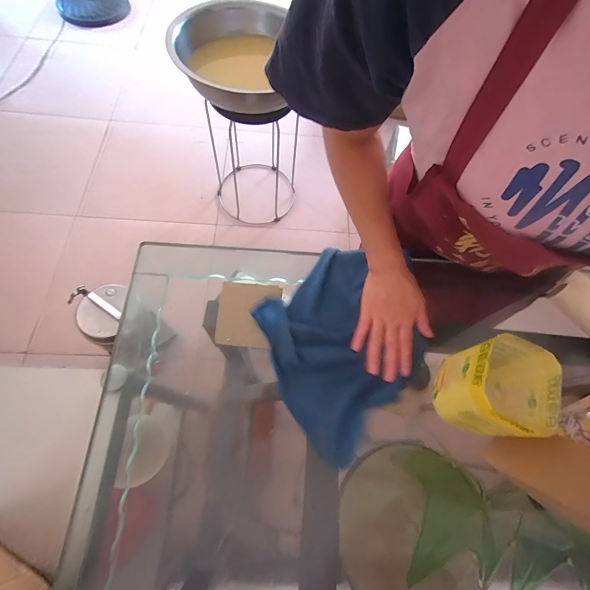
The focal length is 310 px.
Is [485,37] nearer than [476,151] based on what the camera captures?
Yes

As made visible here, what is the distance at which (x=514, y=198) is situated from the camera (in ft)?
0.737

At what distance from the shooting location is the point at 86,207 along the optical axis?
4.263 ft

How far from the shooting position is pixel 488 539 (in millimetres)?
407

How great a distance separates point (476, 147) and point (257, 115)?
2.930 ft

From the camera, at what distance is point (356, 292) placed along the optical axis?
1.618ft

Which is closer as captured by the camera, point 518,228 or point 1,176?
point 518,228

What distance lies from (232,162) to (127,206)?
1.662 feet

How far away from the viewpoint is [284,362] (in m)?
0.421

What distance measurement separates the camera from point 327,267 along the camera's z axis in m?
0.501

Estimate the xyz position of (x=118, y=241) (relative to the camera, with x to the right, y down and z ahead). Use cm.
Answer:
(-68.7, -20.8, 122.2)

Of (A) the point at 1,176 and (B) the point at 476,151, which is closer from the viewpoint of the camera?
(B) the point at 476,151

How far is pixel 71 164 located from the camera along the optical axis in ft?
5.120

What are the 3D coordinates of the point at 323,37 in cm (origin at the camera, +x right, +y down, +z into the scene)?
(1.8, -16.9, 20.5)

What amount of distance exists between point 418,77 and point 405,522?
2.221ft

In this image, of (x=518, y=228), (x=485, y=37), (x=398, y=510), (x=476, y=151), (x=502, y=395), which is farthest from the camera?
(x=398, y=510)

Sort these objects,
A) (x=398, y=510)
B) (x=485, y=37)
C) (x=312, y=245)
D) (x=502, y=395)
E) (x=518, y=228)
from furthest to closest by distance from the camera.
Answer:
1. (x=312, y=245)
2. (x=398, y=510)
3. (x=502, y=395)
4. (x=518, y=228)
5. (x=485, y=37)

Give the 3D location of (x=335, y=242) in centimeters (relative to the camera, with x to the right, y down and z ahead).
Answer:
(18.0, -23.2, 139.6)

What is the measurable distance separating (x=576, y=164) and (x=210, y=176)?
4.669 feet

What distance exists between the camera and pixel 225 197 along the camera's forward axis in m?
1.386

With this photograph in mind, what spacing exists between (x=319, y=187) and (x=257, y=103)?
0.551 m

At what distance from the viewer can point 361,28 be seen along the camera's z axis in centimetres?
18.1

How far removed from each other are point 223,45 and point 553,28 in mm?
1155
